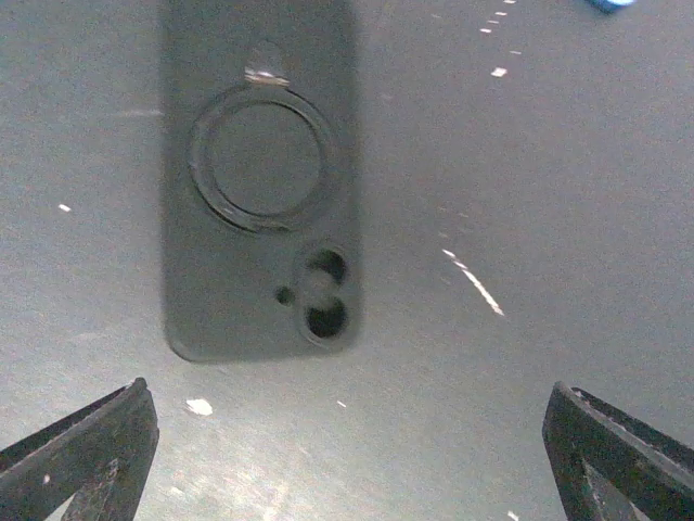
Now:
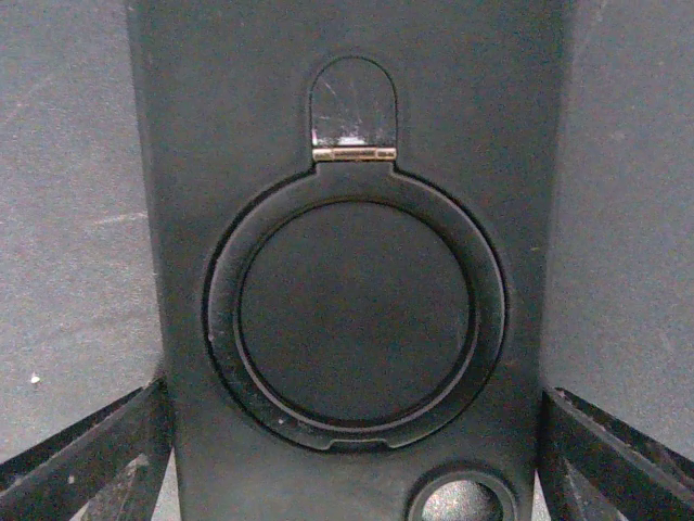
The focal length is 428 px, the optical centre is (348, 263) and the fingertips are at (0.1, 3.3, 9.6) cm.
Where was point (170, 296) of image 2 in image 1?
[172, 140]
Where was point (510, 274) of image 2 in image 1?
[340, 141]
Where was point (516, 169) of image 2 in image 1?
[340, 96]
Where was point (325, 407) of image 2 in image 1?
[252, 207]
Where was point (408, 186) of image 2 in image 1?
[293, 98]
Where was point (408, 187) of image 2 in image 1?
[293, 98]
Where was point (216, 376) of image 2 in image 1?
[192, 185]
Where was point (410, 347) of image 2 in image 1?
[294, 177]
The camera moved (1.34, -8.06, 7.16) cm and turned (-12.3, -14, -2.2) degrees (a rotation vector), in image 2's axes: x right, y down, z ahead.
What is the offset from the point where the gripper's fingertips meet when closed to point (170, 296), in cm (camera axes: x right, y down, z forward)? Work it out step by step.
Same point in image 1: (172, 140)
Lens distortion: small
With the camera's turn undone = (172, 140) rotated by (12.3, 14, 2.2) degrees = (282, 40)
Disparity in y = 40 - 296 = -256 px
Pixels from centre = 40 - 263 = -223 px
Depth = (focal length * move down - pixels from centre * move ahead) / disparity = (428 * (-8.06) - (-223) * 7.16) / (-256) = (-3449.68 - (-1596.68)) / (-256) = -1853 / (-256) = 7.2 cm
Right of the camera = (x - centre x) * depth / focal length = (170 - 348) * 7.2 / 428 = -3.0 cm
Down from the camera = (y - centre y) * depth / focal length = (296 - 263) * 7.2 / 428 = 0.6 cm
From the fingertips = (right, down, depth) - fingertips = (-3.0, 0.6, 7.2) - (0.1, 3.3, 9.6) = (-3.1, -2.7, -2.4) cm
Between the fingers? no
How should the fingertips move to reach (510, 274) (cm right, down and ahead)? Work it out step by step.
Same point in image 1: (340, 141)
Lens distortion: small
With the camera's turn undone = (340, 141) rotated by (12.3, 14, 2.2) degrees = (458, 30)
Disparity in y = 30 - 274 = -244 px
Pixels from centre = 30 - 263 = -233 px
Depth = (focal length * move down - pixels from centre * move ahead) / disparity = (428 * (-8.06) - (-233) * 7.16) / (-244) = (-3449.68 - (-1668.28)) / (-244) = -1781.4 / (-244) = 7.3 cm
Right of the camera = (x - centre x) * depth / focal length = (510 - 348) * 7.3 / 428 = 2.8 cm
Down from the camera = (y - centre y) * depth / focal length = (274 - 263) * 7.3 / 428 = 0.2 cm
From the fingertips = (right, down, depth) - fingertips = (2.8, 0.2, 7.3) - (0.1, 3.3, 9.6) = (2.7, -3.1, -2.3) cm
Between the fingers? no
